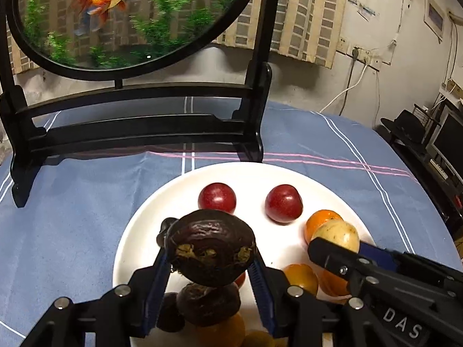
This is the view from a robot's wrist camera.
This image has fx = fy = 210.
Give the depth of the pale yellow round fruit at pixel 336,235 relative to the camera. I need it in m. around 0.156 m
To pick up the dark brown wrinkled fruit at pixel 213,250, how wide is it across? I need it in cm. around 4.4 cm
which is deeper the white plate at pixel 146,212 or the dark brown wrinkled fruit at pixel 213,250 the white plate
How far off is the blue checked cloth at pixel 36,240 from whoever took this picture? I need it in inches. around 7.1 in
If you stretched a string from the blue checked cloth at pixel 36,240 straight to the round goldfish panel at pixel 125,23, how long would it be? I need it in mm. around 262 mm
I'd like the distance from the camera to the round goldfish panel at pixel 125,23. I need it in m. around 0.158 m
